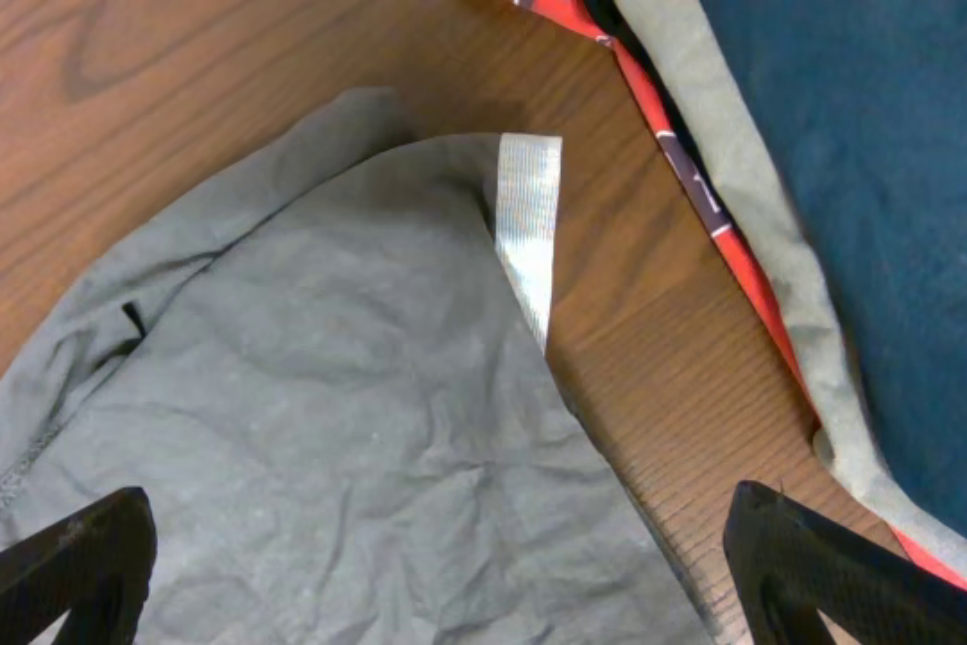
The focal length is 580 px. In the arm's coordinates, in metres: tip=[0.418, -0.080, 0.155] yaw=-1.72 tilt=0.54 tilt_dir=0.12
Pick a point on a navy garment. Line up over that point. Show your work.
Navy garment: pixel (876, 79)
Where the gripper would land: (494, 437)
Error right in the picture ≈ 0.128 m
Error up in the picture ≈ 0.124 m
Picture right, in the arm's axes = (cos(yaw), sin(yaw)) = (cos(-1.72), sin(-1.72)) = (-0.149, -0.989)
Picture up, in the arm's axes = (-sin(yaw), cos(yaw)) = (0.989, -0.149)
Move = error right × picture right + error up × picture up = 0.128 × (-0.149, -0.989) + 0.124 × (0.989, -0.149) = (0.104, -0.145) m
Goal = tip + move = (0.418, -0.080) + (0.104, -0.145) = (0.522, -0.225) m
Distance to move = √(0.104² + (-0.145)²) = 0.178 m
Lined up to begin with (within 0.02 m)? 0.178 ≥ 0.02, so no
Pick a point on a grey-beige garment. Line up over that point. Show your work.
Grey-beige garment: pixel (342, 432)
Where the gripper would land: (494, 437)
Error right in the picture ≈ -0.069 m
Error up in the picture ≈ 0.000 m
Picture right, in the arm's axes = (cos(yaw), sin(yaw)) = (cos(-1.72), sin(-1.72)) = (-0.149, -0.989)
Picture up, in the arm's axes = (-sin(yaw), cos(yaw)) = (0.989, -0.149)
Move = error right × picture right + error up × picture up = -0.069 × (-0.149, -0.989) + 0.000 × (0.989, -0.149) = (0.010, 0.068) m
Goal = tip + move = (0.418, -0.080) + (0.010, 0.068) = (0.428, -0.012) m
Distance to move = √(0.010² + 0.068²) = 0.069 m
Lined up to begin with (within 0.02 m)? 0.069 ≥ 0.02, so no
